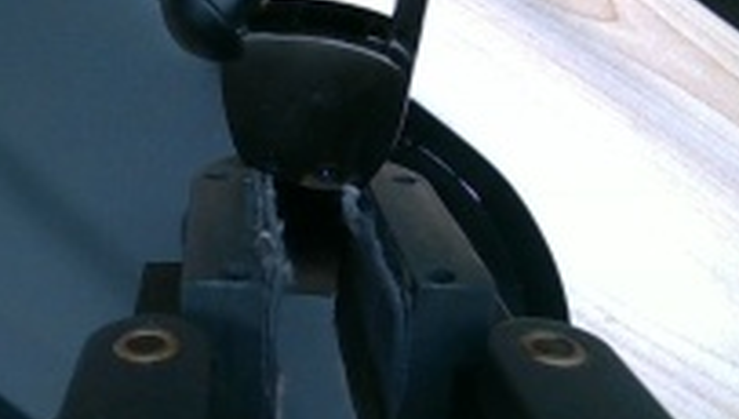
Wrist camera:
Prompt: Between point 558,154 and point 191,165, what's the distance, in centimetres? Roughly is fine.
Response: 12 cm

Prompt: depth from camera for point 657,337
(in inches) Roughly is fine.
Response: 11 in

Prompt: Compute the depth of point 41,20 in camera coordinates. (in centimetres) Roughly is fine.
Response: 24 cm

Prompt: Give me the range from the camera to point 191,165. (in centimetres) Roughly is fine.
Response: 25 cm

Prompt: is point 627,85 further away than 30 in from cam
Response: no

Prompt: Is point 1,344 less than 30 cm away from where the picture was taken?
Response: yes

